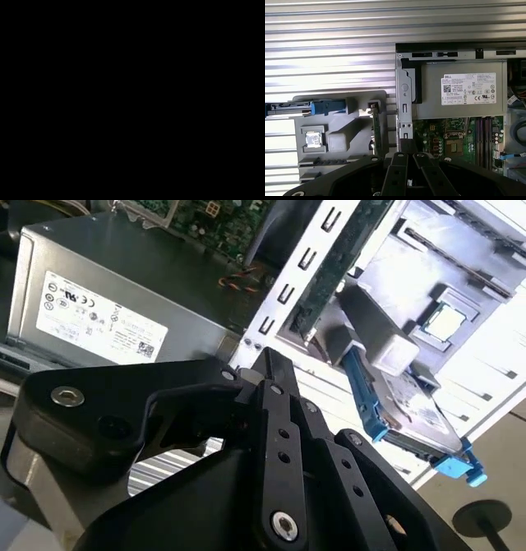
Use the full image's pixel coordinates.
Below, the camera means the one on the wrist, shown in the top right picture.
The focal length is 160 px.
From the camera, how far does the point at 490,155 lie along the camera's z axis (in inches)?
14.59

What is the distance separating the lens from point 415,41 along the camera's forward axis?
1.219 feet

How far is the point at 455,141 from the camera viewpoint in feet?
1.22

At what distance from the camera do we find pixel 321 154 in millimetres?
374

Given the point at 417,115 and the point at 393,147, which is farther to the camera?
the point at 393,147

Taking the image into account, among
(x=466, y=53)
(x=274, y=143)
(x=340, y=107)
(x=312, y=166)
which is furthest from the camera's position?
(x=274, y=143)

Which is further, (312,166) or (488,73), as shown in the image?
(312,166)

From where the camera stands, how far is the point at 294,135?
38.0 centimetres

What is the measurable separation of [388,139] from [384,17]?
0.928 ft

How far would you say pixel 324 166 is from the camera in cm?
37.1

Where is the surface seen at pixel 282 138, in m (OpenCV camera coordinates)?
(-0.270, 0.092, 0.381)

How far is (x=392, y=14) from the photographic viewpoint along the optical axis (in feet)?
1.21

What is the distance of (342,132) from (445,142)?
24.0 centimetres

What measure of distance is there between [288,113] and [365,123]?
0.568ft

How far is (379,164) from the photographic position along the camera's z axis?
0.347 feet

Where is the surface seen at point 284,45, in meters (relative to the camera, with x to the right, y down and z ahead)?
(-0.257, -0.126, 0.371)

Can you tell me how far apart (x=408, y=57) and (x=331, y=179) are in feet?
0.55
